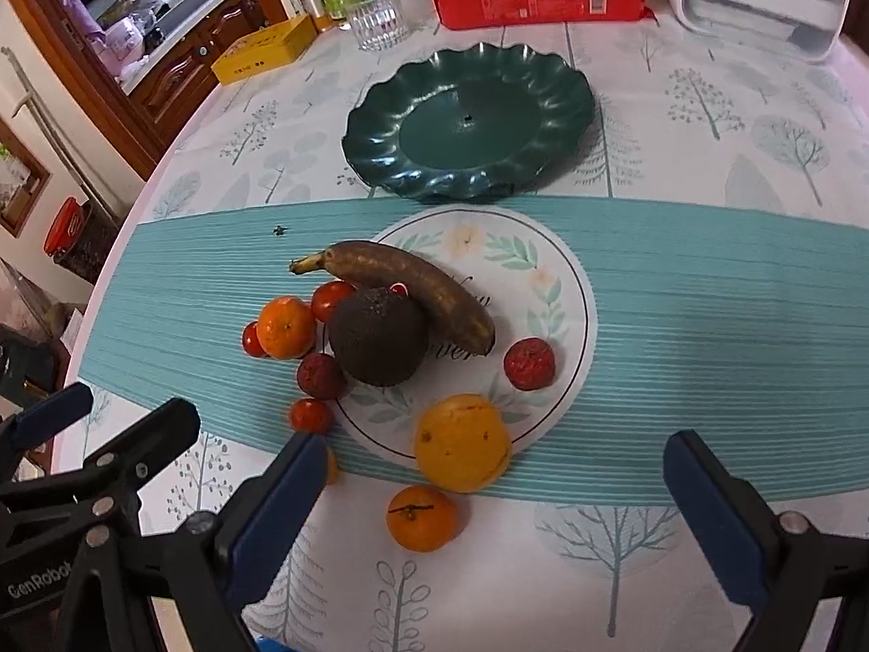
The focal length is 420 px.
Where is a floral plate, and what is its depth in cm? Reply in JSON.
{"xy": [550, 280], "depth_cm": 29.6}
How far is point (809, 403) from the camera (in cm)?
22.8
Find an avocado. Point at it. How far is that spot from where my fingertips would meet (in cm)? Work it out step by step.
Where the fingertips would meet: at (499, 428), depth ≈ 12.9 cm
Avocado: at (377, 335), depth ≈ 23.9 cm
Forward = object depth - fingertip depth = 23.9 - 12.9 = 11.0 cm
Right of the fingertips ≈ -7.0 cm
Down from the fingertips ≈ -2.3 cm
Total distance = √(forward² + right² + down²) = √(11.0² + (-7.0)² + (-2.3)²) = 13.2 cm
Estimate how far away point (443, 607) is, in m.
0.208
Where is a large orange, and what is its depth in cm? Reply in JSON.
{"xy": [460, 443], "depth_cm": 21.1}
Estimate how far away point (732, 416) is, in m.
0.235
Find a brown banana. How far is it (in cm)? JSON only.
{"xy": [412, 283], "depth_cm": 27.1}
